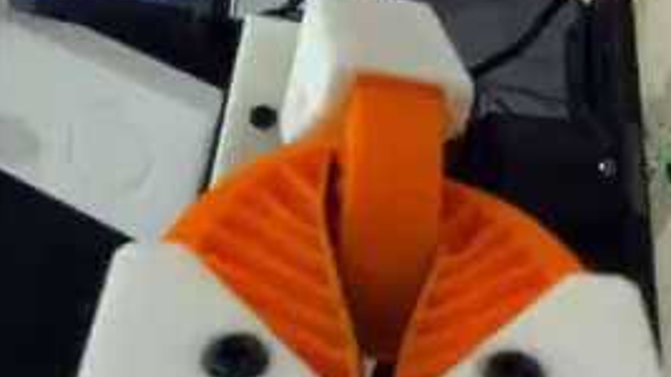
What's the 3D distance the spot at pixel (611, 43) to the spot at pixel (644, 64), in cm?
2.0 cm
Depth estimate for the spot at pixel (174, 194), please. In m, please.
0.293 m
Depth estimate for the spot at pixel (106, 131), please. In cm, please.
29.6 cm
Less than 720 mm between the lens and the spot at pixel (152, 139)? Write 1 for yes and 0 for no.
1
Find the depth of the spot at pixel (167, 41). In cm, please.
33.7 cm
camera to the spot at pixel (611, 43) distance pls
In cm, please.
44.5 cm
